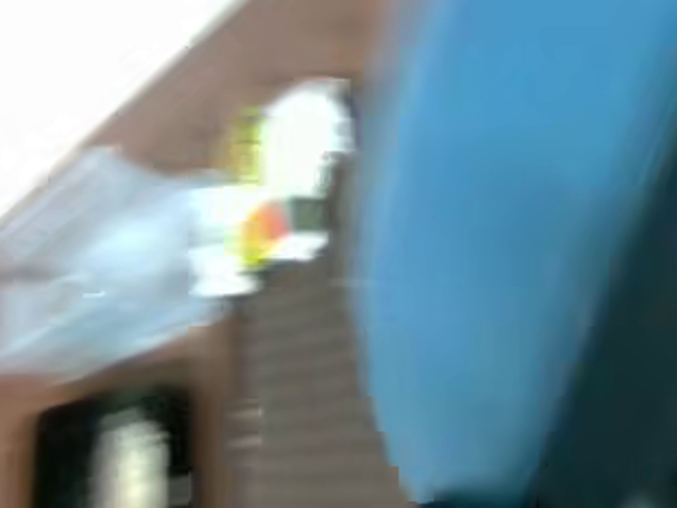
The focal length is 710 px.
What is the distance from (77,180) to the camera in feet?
2.16

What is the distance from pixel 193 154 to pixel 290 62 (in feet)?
0.49

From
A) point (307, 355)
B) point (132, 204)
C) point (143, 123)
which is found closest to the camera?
point (307, 355)

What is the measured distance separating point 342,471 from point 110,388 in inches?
13.55

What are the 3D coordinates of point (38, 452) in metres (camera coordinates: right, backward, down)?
(-0.301, -0.773, 0.203)

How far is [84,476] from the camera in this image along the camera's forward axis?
0.74 m

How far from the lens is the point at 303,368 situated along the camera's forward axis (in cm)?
52.0

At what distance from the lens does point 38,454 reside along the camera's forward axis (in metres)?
0.77

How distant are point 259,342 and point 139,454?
19.2 centimetres

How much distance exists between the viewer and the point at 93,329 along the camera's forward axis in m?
0.67

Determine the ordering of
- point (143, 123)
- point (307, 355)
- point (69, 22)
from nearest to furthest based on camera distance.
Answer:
1. point (307, 355)
2. point (69, 22)
3. point (143, 123)

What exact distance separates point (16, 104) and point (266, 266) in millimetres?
450

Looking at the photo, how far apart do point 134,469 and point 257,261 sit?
25.8cm

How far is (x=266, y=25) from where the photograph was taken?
2.138 ft

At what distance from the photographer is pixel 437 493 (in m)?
0.09

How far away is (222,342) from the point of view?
606mm

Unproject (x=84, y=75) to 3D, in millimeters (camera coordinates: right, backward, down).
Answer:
(-263, -820, -187)

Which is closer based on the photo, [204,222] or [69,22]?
[204,222]

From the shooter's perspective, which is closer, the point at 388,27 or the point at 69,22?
the point at 388,27

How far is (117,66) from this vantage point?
2.635ft

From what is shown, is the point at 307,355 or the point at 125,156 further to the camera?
the point at 125,156

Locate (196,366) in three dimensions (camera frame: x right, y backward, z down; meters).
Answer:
(-0.118, -0.629, 0.097)

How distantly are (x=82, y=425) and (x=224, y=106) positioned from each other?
35.6cm
